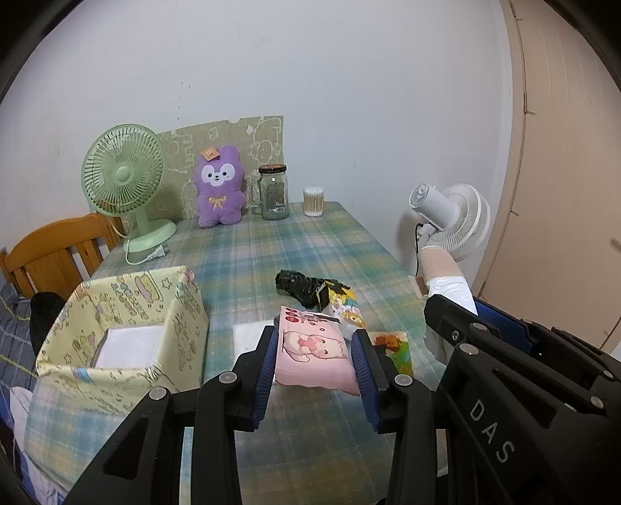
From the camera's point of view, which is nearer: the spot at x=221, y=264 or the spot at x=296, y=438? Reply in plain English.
The spot at x=296, y=438, by the look of it.

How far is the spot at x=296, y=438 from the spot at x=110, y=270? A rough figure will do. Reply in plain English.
Looks like 22 in.

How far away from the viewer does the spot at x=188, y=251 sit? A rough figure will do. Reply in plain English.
Roughly 19 in.

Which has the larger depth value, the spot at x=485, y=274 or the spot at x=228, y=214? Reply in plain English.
It would be the spot at x=485, y=274.

